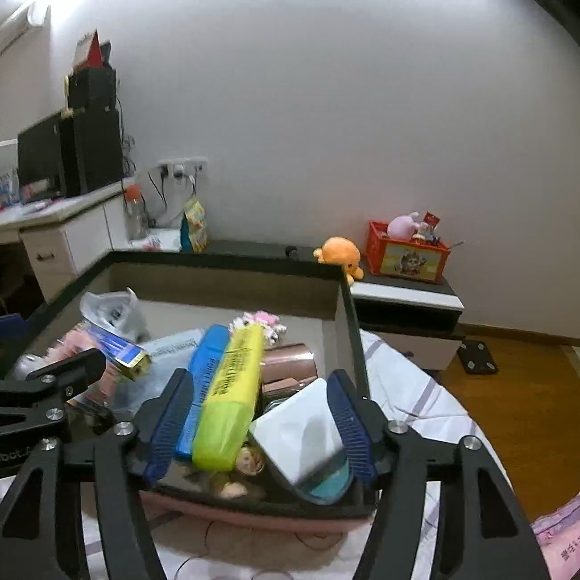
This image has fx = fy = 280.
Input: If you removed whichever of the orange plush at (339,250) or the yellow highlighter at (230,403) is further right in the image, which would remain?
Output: The yellow highlighter
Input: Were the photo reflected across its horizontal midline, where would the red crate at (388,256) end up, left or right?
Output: Right
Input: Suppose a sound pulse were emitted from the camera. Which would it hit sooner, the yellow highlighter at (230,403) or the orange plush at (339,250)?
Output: The yellow highlighter
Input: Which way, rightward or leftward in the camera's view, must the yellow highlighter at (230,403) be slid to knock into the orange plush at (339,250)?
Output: Rightward
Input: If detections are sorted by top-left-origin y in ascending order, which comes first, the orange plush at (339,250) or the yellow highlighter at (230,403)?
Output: The orange plush
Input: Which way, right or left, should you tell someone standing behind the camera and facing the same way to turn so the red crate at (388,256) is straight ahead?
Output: Right
